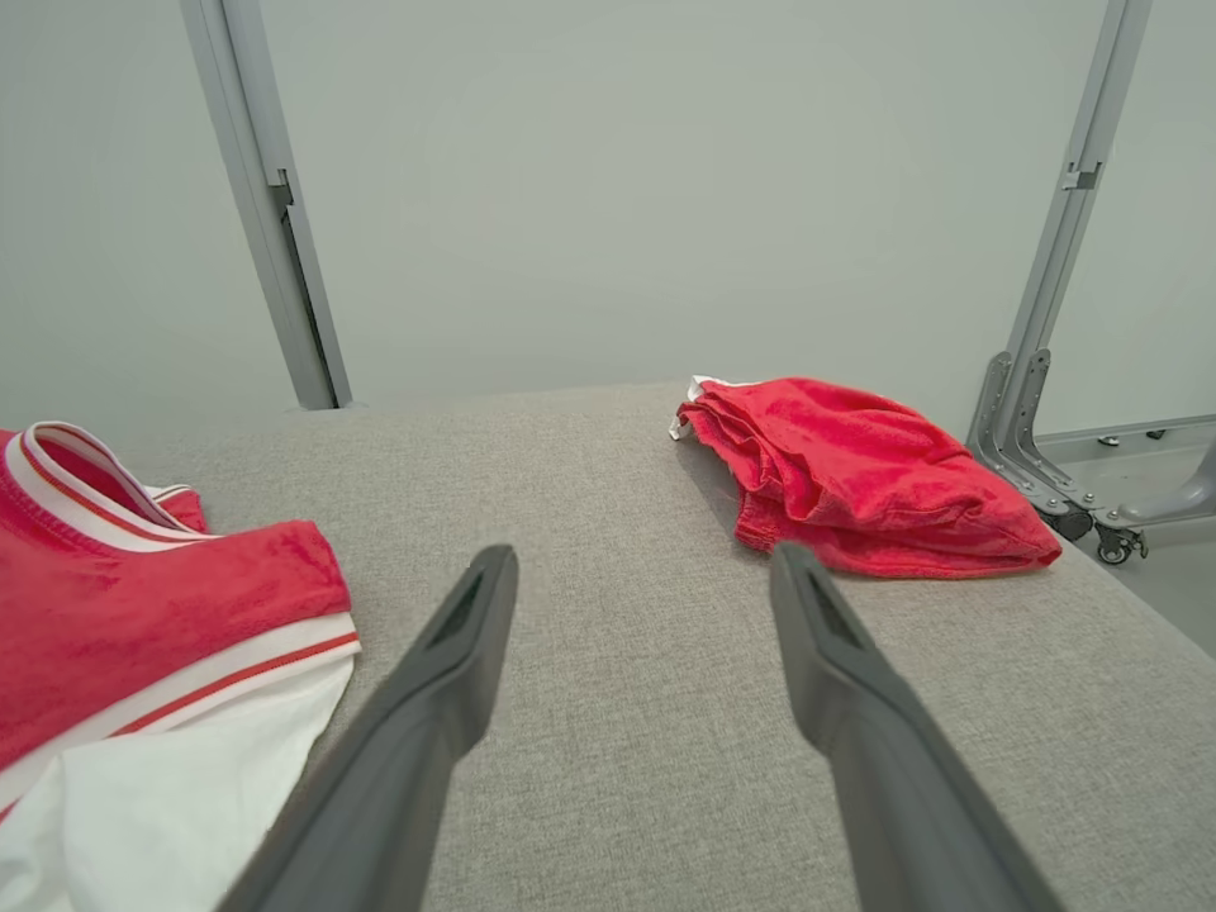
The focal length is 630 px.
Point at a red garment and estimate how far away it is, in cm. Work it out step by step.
Location: (865, 485)
Edges: (704, 444), (1049, 530)
Size in pixels = √((1049 - 704)² + (530 - 444)²) = 356 px
Actual size ≈ 16.9 cm
Depth = focal length × actual size / size in pixels = 630 × 16.9 / 356 = 29.9 cm
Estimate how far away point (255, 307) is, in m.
0.718
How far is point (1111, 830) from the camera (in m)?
0.195
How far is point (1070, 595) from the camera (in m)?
0.294
